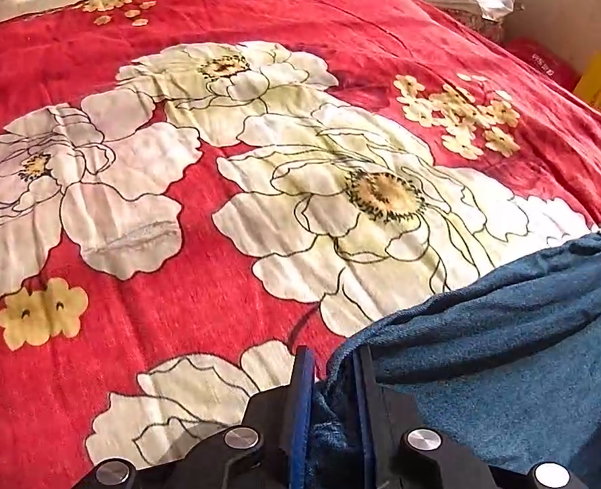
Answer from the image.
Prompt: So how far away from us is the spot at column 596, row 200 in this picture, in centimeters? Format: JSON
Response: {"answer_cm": 24.4}

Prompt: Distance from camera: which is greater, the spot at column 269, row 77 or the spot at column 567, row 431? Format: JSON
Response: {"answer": "spot at column 269, row 77"}

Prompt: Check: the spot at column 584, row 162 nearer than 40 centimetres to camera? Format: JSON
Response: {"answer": true}

